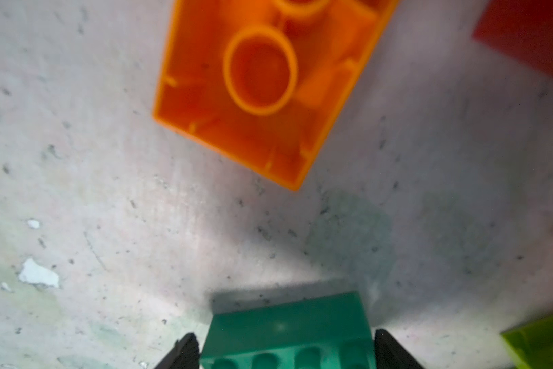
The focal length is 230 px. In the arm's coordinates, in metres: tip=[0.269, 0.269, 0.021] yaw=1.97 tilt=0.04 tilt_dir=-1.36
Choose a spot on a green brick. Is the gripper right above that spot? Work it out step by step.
Green brick: pixel (298, 349)
Going straight down, the gripper lands at: (281, 340)
Offset right in the image ≈ 0.006 m
Offset up in the image ≈ 0.013 m (measured parallel to the ground, though from here the point appears below the landing spot)
Image right, in the arm's axes = (cos(yaw), sin(yaw)) = (cos(1.97), sin(1.97)) = (-0.389, 0.921)
Image up, in the arm's axes = (-sin(yaw), cos(yaw)) = (-0.921, -0.389)
Move = offset right × image right + offset up × image up = 0.006 × (-0.389, 0.921) + 0.013 × (-0.921, -0.389) = (-0.014, 0.000) m
New position = tip + move = (0.269, 0.269) + (-0.014, 0.000) = (0.255, 0.269) m
Distance to move = √((-0.014)² + 0.000²) = 0.014 m
Lined up (within 0.02 m)? 0.014 < 0.02, so yes
